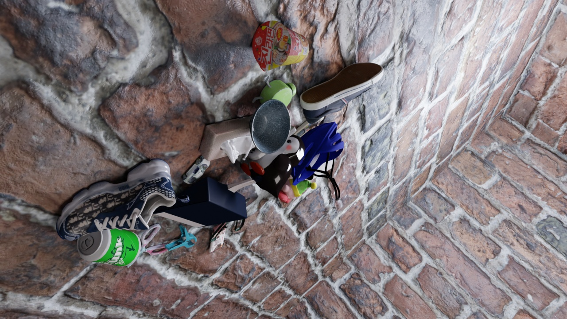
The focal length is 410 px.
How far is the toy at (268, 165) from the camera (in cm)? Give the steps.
Endpoints: (295, 135), (261, 189)
Real size ≈ 18.8 cm
Apparent size = √((295 − 261)² + (189 − 135)²) = 64 px
Distance = focal length × real size ÷ apparent size = 410 × 18.8 ÷ 64 = 120.4 cm
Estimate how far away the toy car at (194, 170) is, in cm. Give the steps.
Endpoints: (205, 159), (185, 183)
Real size ≈ 8.1 cm
Apparent size = √((205 − 185)² + (183 − 159)²) = 31 px
Distance = focal length × real size ÷ apparent size = 410 × 8.1 ÷ 31 = 107.1 cm
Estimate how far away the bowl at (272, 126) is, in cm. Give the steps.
Endpoints: (270, 99), (270, 153)
Real size ≈ 13.6 cm
Apparent size = 153 − 99 = 54 px
Distance = focal length × real size ÷ apparent size = 410 × 13.6 ÷ 54 = 103.3 cm
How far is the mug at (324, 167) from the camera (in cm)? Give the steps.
Endpoints: (305, 167), (333, 167)
Real size ≈ 10.0 cm
Apparent size = 333 − 305 = 28 px
Distance = focal length × real size ÷ apparent size = 410 × 10.0 ÷ 28 = 146.4 cm
